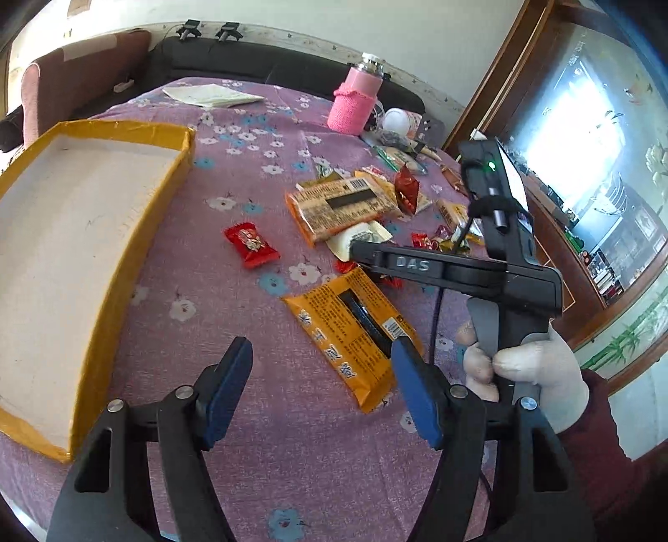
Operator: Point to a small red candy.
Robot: (251,244)
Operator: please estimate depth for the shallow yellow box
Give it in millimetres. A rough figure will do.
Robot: 143mm.
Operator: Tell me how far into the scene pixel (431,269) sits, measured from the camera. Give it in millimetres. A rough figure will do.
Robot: 146mm.
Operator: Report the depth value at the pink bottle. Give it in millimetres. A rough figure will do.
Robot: 411mm.
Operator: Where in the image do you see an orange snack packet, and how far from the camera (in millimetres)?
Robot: (350,329), 179mm
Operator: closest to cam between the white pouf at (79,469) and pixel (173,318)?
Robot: Not in the image.
